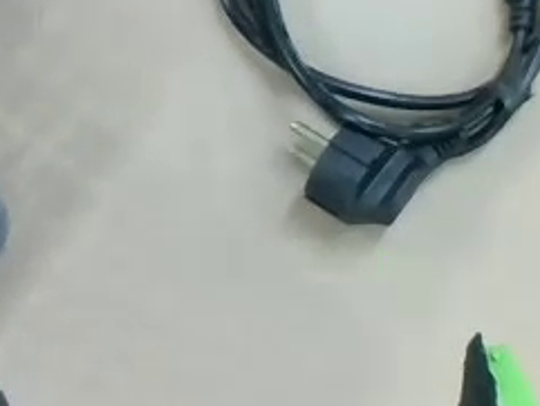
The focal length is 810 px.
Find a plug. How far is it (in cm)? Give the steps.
Location: (366, 176)
Edge pixels: (359, 222), (367, 135)
Size in the image = √((367 − 359)² + (222 − 135)²) = 87 px
Physical size ≈ 3.4 cm
Depth = focal length × physical size / size in the image = 810 × 3.4 / 87 = 31.7 cm
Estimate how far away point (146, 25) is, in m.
0.34
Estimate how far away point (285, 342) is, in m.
0.33
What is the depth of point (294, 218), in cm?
33.5
